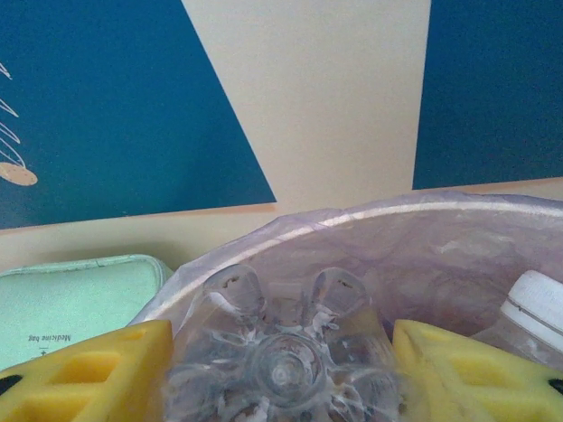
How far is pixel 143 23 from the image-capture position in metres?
0.193

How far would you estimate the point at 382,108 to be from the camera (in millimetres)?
237

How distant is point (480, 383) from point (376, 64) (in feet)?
0.602

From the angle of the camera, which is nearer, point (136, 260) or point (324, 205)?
point (324, 205)

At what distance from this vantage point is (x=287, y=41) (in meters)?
0.198

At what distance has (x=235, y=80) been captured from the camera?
22.3 cm

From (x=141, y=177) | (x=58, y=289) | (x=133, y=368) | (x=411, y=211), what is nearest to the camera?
(x=133, y=368)

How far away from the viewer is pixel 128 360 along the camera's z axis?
70 millimetres

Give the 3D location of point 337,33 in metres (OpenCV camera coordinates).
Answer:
(0.031, -0.097, 0.193)

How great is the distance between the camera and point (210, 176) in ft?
1.020

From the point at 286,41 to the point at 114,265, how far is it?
0.326 metres

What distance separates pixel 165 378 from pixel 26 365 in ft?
0.099

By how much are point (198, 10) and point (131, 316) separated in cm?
29.9

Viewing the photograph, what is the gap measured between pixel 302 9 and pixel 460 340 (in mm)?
171

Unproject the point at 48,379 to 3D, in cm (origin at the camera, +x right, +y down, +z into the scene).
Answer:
(-4.3, 3.1, 6.4)

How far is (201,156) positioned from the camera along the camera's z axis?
28.8cm

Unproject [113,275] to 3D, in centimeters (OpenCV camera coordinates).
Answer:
(-18.9, 7.2, 39.5)

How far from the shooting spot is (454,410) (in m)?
0.062

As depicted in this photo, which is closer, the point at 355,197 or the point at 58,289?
the point at 355,197

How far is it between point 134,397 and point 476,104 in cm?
24.6

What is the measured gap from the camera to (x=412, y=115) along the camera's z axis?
24.0 cm

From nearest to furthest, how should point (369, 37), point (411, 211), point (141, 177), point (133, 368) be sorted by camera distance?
point (133, 368) → point (411, 211) → point (369, 37) → point (141, 177)

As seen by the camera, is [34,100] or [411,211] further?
[34,100]
